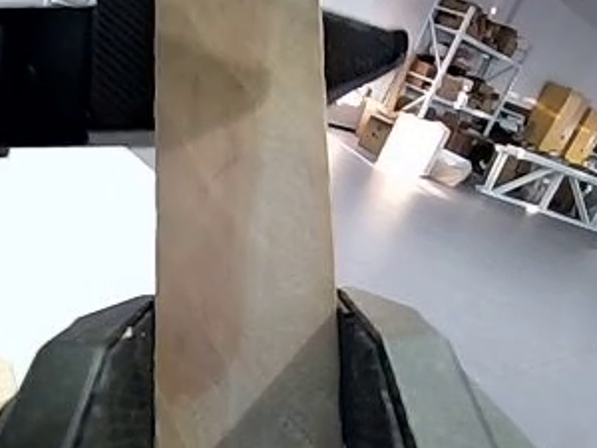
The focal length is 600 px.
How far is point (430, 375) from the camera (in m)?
0.07
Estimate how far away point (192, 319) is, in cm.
9.5
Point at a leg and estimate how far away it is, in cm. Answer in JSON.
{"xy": [247, 267], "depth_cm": 9.7}
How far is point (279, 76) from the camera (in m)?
0.11
